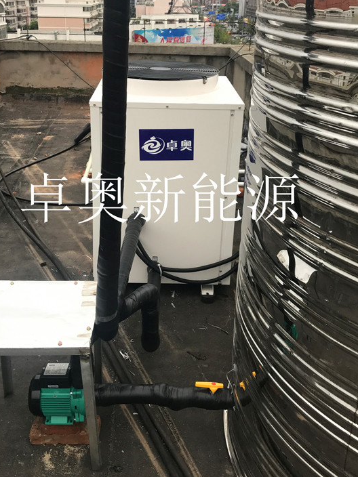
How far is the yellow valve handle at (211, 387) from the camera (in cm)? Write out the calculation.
Edge pixels: (194, 384), (223, 387)
Physical size ≈ 10.5 cm
Size in the image = sqrt((223 - 194)^2 + (387 - 384)^2) = 29 px
Focal length ≈ 550 px
Distance from the camera = focal length * physical size / size in the image = 550 * 10.5 / 29 = 199.1 cm
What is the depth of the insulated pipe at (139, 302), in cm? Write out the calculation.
Edge pixels: (120, 306), (158, 306)
Physical size ≈ 14.2 cm
Size in the image = 158 - 120 = 38 px
Distance from the camera = focal length * physical size / size in the image = 550 * 14.2 / 38 = 205.5 cm
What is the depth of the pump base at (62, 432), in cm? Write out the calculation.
Edge pixels: (29, 432), (87, 432)
Physical size ≈ 21.2 cm
Size in the image = 87 - 29 = 58 px
Distance from the camera = focal length * physical size / size in the image = 550 * 21.2 / 58 = 201.0 cm
